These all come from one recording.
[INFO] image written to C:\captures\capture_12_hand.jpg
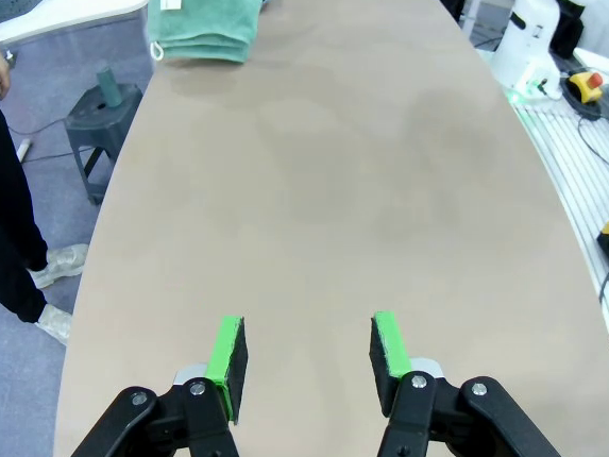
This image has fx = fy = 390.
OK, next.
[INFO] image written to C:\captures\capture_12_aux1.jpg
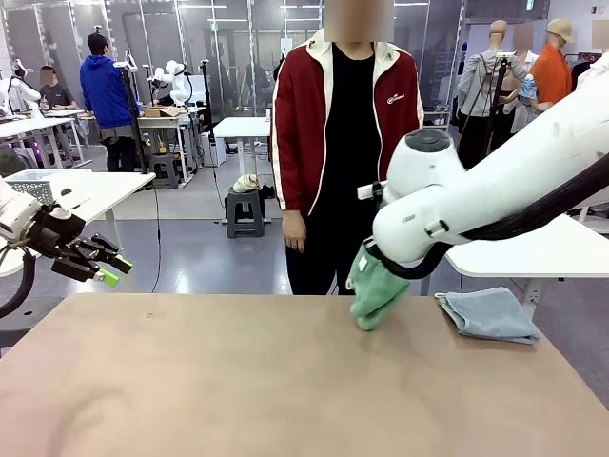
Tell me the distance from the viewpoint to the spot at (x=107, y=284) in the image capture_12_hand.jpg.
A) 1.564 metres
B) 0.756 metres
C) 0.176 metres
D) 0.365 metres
D
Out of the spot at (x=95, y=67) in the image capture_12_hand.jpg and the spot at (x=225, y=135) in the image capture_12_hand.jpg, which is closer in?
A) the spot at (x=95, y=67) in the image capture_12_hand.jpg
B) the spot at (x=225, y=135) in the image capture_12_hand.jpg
B
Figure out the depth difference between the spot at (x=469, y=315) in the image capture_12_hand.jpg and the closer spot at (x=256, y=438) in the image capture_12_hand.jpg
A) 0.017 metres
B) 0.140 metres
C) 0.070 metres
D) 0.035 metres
C
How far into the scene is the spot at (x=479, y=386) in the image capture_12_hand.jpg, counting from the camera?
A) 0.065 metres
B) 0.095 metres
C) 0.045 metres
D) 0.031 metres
B
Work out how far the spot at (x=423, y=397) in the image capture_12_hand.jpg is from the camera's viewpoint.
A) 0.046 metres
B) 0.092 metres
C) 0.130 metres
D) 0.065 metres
B
